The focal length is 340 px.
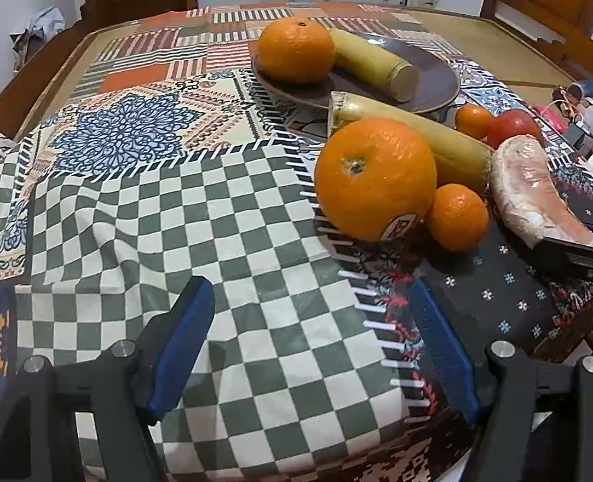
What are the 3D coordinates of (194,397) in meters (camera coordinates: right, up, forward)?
(-0.042, -0.066, 0.125)

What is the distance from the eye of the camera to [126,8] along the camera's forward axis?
1.920m

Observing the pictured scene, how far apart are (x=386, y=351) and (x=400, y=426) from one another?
0.037 m

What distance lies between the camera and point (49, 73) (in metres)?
0.675

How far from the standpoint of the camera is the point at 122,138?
0.245 metres

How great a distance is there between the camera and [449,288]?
0.529 ft

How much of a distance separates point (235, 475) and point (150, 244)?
0.422ft

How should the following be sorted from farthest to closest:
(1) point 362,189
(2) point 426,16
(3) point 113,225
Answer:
(2) point 426,16
(3) point 113,225
(1) point 362,189

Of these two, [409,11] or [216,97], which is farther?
[409,11]

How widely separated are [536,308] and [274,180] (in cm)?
17.7

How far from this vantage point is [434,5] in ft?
5.509

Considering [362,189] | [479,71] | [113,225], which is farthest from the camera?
[479,71]

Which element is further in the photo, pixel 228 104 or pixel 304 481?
pixel 228 104

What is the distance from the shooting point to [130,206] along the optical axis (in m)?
0.197

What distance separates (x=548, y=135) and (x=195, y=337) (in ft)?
1.171

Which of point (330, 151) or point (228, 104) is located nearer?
point (330, 151)

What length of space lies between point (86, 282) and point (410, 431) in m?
0.175

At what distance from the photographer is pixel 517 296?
0.155 metres

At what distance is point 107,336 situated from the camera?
0.473 ft

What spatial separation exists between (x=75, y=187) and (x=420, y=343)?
22.6 centimetres

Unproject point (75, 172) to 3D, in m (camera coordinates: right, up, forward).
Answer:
(-0.165, 0.044, 0.208)

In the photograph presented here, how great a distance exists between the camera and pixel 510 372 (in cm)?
6.5

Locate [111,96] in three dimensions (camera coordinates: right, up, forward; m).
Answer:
(-0.197, 0.143, 0.292)
